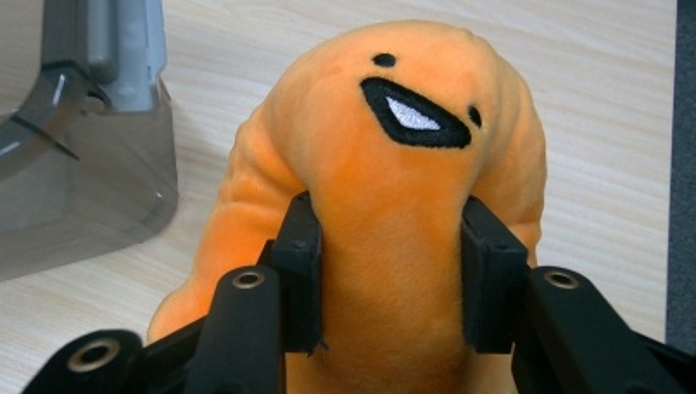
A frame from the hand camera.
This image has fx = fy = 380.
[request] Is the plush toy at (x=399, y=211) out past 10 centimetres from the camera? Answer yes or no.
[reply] No
